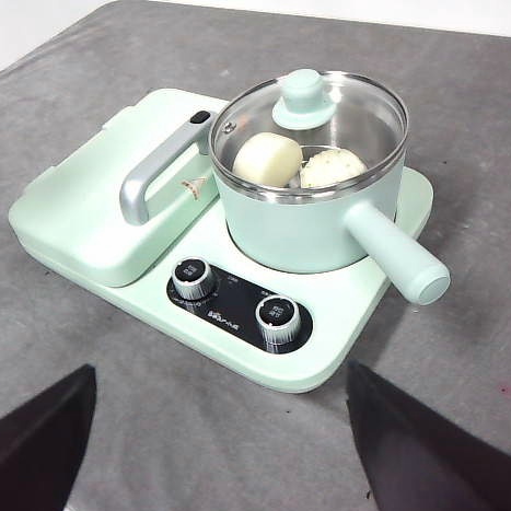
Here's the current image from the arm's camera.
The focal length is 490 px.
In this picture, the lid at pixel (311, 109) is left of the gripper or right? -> right
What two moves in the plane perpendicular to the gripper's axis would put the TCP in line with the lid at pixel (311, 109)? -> right by 69 mm, up by 44 mm
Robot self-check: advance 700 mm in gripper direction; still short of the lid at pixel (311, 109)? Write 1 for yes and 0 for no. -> 0
